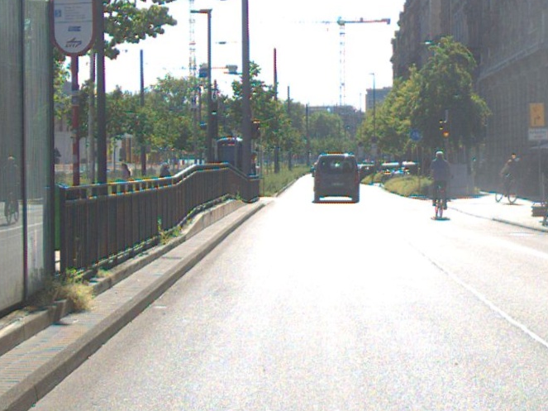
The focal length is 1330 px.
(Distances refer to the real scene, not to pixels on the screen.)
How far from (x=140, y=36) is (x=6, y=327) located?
8.78 meters

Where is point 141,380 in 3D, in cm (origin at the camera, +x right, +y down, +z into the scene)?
(-93, 117, 949)

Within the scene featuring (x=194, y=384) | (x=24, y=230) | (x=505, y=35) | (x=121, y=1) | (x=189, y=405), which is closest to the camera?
(x=189, y=405)

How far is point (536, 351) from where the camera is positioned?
11.0 meters

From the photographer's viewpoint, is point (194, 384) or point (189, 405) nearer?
point (189, 405)

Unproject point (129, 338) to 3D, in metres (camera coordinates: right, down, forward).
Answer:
(-1.24, 1.09, 11.65)

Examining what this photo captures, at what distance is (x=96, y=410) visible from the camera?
831 centimetres

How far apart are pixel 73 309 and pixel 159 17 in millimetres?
7078

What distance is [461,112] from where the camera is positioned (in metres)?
64.2

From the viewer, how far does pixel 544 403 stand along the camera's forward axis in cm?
857

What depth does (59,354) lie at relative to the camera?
9881mm

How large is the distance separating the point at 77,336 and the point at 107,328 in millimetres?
557

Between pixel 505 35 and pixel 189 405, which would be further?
pixel 505 35

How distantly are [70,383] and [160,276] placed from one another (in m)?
7.15

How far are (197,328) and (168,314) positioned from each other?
1.13 meters

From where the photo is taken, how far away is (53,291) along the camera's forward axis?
12323 millimetres

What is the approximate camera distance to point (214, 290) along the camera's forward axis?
15.9m

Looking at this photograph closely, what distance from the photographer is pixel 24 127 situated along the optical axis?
11.5 meters

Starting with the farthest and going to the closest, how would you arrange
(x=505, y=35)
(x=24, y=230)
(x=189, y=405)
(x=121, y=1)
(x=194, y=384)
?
(x=505, y=35), (x=121, y=1), (x=24, y=230), (x=194, y=384), (x=189, y=405)

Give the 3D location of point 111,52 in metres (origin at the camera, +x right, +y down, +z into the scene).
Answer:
(-2.18, -1.97, 18.10)

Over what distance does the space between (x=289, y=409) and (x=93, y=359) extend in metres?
2.54

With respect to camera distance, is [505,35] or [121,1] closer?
[121,1]

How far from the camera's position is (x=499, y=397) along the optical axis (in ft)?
29.1
